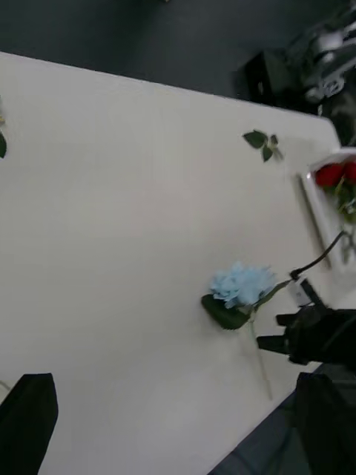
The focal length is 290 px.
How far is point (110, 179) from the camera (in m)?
0.497
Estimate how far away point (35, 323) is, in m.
0.379
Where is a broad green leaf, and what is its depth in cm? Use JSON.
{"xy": [256, 139], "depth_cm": 79.4}
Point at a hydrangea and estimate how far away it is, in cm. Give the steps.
Location: (240, 284)
Opposite edges: (215, 299), (270, 270)
Size in pixels = sqrt((270 - 215)**2 + (299 - 270)**2) = 62 px
Actual size ~ 11.8 cm
Distance = focal length * actual size / size in pixels = 290 * 11.8 / 62 = 55.2 cm
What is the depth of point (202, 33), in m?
2.119
